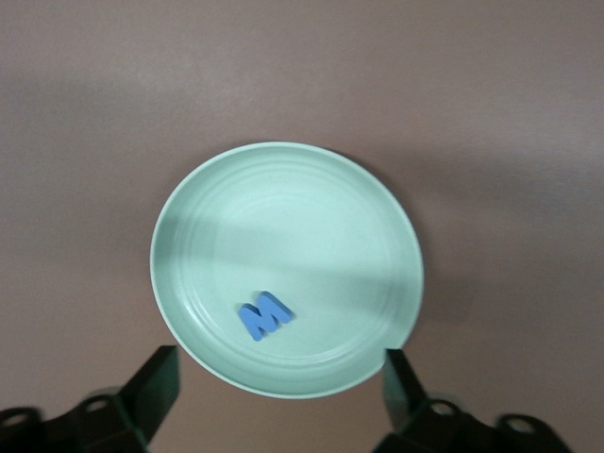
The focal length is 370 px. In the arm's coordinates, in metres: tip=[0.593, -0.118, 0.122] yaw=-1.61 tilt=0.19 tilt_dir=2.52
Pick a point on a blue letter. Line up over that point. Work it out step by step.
Blue letter: at (263, 315)
Going straight down, the gripper lands at: (307, 272)
Offset right in the image ≈ -0.037 m
Offset up in the image ≈ -0.036 m
Image right, in the arm's axes = (cos(yaw), sin(yaw)) = (cos(-1.61), sin(-1.61)) = (-0.039, -0.999)
Image up, in the arm's axes = (-sin(yaw), cos(yaw)) = (0.999, -0.039)
Move = offset right · image right + offset up · image up = -0.037 · (-0.039, -0.999) + (-0.036) · (0.999, -0.039) = (-0.035, 0.038) m
Target = tip + move = (0.593, -0.118) + (-0.035, 0.038) = (0.558, -0.080) m
Length of the move = √((-0.035)² + 0.038²) = 0.052 m
Lined up to begin with (within 0.02 m)? 0.052 ≥ 0.02, so no
